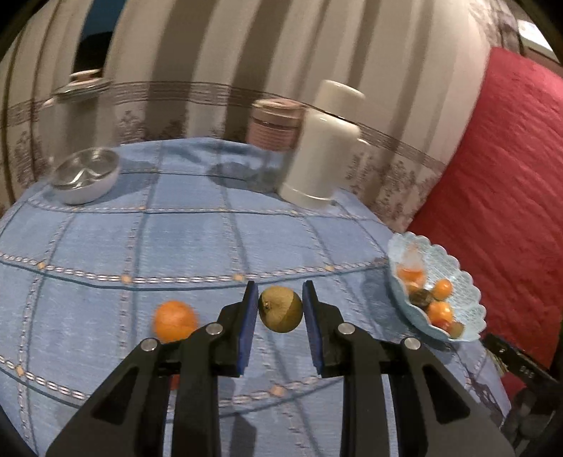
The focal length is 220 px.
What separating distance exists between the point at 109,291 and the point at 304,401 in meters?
0.213

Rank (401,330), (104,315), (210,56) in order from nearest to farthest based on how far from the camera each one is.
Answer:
(104,315) < (401,330) < (210,56)

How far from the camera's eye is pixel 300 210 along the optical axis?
401 millimetres

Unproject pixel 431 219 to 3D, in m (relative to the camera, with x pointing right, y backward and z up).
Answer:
(0.796, -0.965, 0.051)

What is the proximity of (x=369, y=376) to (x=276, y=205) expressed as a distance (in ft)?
1.146

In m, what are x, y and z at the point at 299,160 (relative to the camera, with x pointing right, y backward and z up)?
(0.033, -0.385, 0.123)

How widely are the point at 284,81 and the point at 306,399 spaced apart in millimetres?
570

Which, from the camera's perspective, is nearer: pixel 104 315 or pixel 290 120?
pixel 104 315

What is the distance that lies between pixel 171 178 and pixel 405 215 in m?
1.004

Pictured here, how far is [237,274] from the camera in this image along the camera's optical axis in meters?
0.241

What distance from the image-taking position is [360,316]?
0.239 meters

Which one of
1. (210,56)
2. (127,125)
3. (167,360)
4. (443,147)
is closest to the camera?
(167,360)

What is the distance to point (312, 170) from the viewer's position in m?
0.386

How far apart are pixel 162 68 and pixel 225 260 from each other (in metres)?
0.464

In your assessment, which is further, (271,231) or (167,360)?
(271,231)

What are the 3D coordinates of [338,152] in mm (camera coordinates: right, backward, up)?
(101, -366, 135)

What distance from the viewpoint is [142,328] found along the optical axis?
0.504 ft

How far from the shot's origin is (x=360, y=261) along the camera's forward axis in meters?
0.330

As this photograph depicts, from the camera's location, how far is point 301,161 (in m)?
0.384

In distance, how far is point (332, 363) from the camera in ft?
0.215

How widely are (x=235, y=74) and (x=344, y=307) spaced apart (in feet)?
1.758

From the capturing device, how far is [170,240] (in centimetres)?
24.7

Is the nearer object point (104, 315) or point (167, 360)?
point (167, 360)
